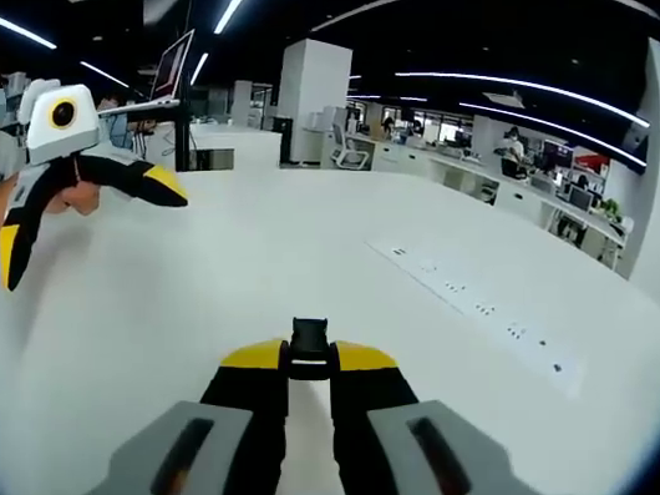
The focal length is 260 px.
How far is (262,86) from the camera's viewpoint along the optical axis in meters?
4.810

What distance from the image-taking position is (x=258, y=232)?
1.013 ft

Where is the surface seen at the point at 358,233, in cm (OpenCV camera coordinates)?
(3.7, -1.8, 34.6)

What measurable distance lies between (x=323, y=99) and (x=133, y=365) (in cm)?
508.9

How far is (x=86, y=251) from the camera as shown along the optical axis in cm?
20.0

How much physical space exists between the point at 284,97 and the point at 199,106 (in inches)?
75.49

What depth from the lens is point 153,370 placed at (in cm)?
11.8

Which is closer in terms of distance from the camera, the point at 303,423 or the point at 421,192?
the point at 303,423

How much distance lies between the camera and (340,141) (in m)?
3.283

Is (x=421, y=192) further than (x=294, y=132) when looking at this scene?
No

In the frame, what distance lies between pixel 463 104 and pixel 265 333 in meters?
5.987

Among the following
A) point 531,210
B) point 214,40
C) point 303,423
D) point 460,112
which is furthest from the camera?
point 460,112

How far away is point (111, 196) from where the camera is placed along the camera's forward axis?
0.358 meters

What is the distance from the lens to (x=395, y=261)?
0.291 metres

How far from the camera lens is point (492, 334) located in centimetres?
18.8

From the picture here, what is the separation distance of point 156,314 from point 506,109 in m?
6.068

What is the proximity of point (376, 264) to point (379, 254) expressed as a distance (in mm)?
25

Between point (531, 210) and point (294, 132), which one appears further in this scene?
point (294, 132)

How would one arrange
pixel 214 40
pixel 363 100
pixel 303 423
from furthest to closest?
pixel 363 100
pixel 214 40
pixel 303 423

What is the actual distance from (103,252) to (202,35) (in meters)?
5.481

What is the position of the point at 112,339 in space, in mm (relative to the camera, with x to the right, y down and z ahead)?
(-144, 66, 125)

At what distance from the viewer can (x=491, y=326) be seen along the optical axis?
0.650 ft

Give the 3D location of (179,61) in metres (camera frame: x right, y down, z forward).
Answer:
(-0.443, -0.557, 0.551)
